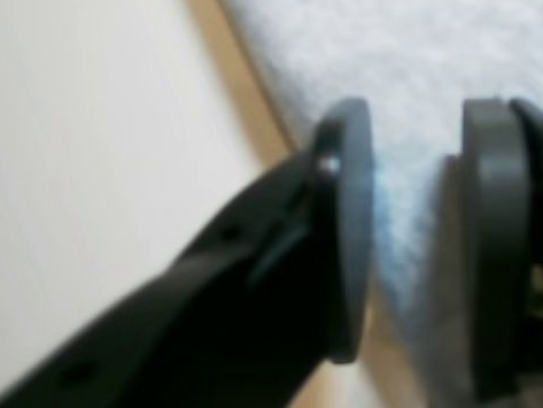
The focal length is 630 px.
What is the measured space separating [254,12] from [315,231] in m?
0.089

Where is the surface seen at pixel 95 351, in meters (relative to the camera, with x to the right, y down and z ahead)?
(-0.017, 0.015, 0.070)

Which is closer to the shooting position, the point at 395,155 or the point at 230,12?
the point at 395,155

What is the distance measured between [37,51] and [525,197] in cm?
18.5

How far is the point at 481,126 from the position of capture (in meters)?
0.088

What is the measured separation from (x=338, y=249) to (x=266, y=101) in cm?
7.8

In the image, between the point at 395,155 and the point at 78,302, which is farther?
the point at 78,302

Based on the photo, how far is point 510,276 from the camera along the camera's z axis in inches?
3.32

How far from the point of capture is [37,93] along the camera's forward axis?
214mm

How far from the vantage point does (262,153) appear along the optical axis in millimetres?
157

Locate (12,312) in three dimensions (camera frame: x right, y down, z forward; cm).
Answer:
(-6.3, 2.7, 18.1)

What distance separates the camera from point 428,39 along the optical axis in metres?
0.138

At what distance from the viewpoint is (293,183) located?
96 millimetres

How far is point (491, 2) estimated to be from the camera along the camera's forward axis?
134mm

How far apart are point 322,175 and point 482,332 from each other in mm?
34

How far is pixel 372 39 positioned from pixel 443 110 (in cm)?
2.9

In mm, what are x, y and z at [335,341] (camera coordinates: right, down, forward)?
(11, 22, 104)

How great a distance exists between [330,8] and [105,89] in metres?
0.076

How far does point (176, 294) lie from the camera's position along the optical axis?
75 millimetres

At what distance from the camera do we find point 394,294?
0.109 meters
